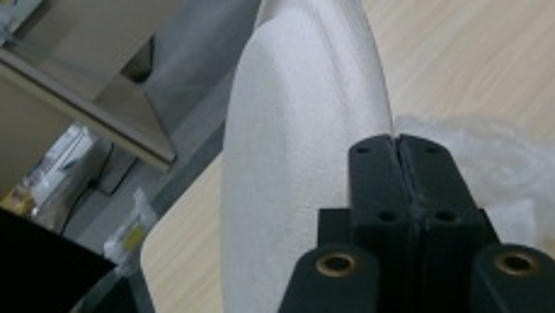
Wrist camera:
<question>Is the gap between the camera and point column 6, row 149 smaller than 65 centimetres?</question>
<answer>No</answer>
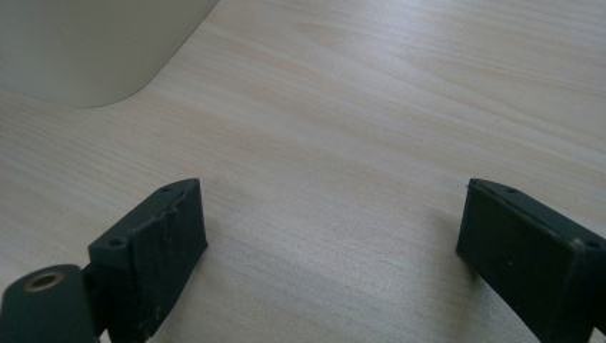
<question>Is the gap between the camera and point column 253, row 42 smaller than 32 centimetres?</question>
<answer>Yes</answer>
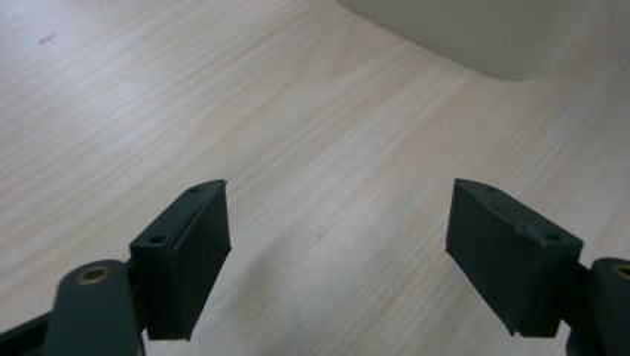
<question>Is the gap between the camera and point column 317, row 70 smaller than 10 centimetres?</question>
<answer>No</answer>
